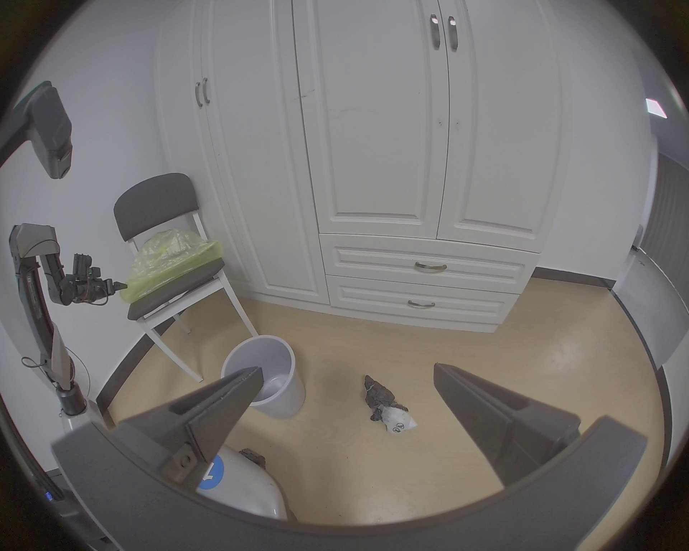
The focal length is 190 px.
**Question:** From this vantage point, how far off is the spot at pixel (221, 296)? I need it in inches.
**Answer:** ~43.4in.

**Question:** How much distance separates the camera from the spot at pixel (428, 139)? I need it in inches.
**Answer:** ~15.4in.

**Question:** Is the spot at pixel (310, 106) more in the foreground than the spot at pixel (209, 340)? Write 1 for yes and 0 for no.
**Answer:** 1

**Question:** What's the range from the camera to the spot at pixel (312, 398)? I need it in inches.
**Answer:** ~23.5in.

